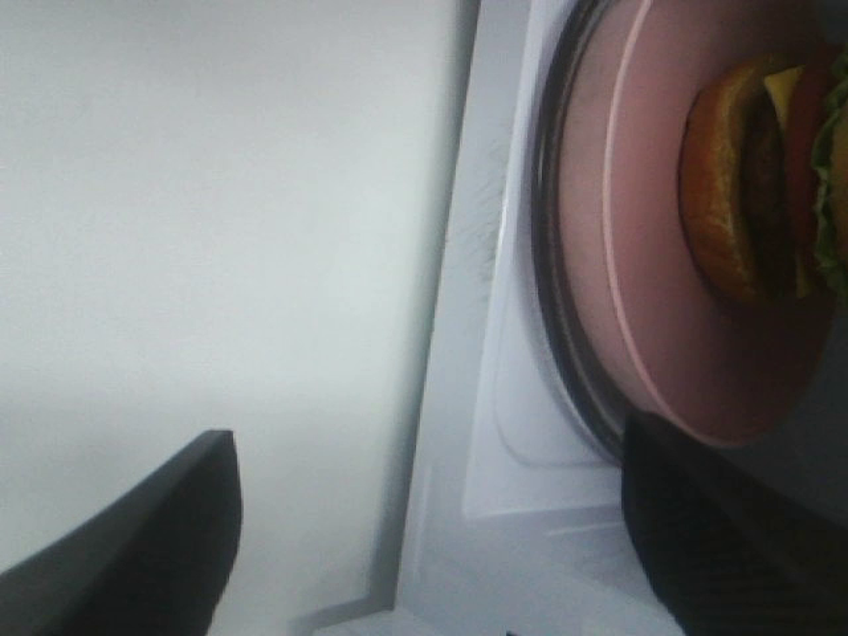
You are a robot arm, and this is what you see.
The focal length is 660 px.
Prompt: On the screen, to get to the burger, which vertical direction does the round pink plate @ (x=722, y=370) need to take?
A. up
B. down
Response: A

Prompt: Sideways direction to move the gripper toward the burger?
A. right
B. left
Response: A

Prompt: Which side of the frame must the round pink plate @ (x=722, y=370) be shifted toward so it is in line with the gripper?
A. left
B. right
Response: A

